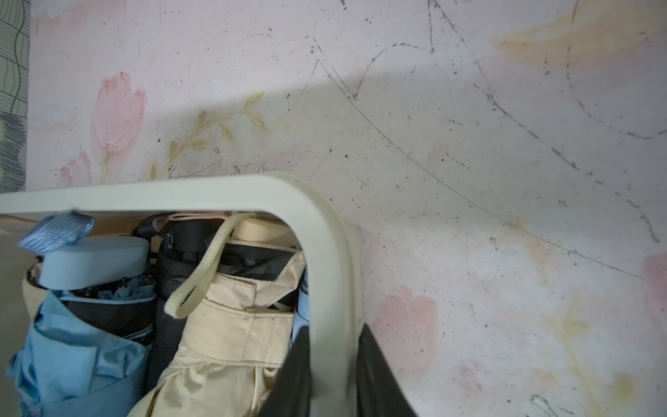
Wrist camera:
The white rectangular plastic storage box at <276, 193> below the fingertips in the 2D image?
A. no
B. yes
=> A
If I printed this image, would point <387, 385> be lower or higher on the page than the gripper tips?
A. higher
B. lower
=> B
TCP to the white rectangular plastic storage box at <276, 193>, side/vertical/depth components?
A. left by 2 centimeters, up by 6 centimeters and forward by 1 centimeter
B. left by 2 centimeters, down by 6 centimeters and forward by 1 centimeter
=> A
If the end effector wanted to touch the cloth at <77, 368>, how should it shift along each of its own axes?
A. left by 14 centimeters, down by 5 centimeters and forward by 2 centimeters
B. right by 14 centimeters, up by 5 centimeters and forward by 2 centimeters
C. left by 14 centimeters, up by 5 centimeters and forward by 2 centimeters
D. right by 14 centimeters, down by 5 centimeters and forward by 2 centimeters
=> A
